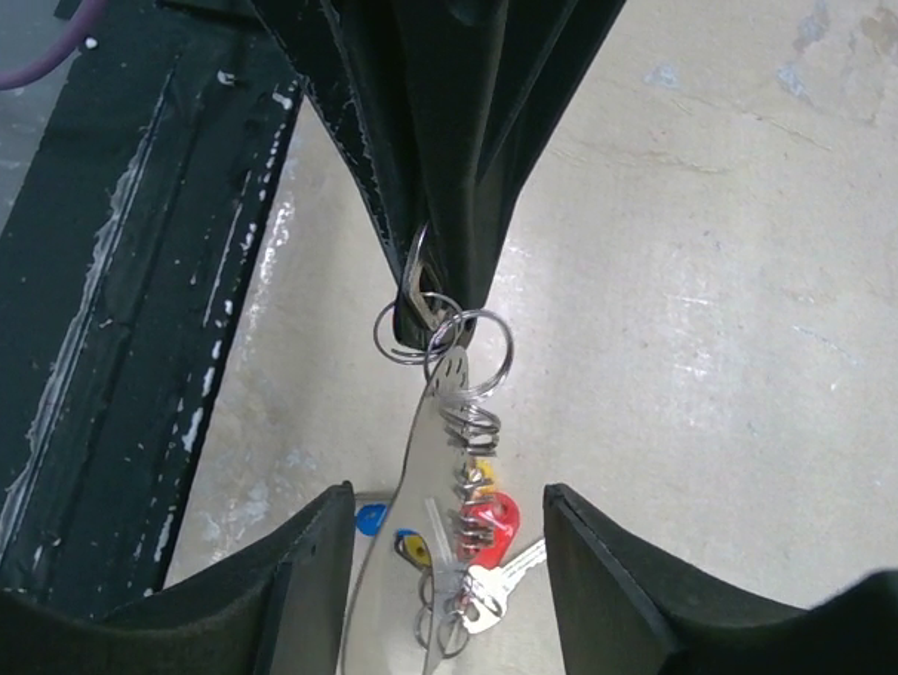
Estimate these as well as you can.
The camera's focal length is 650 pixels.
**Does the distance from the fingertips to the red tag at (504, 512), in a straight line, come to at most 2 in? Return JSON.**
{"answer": false}

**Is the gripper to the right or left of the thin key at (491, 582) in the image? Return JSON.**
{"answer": "left"}

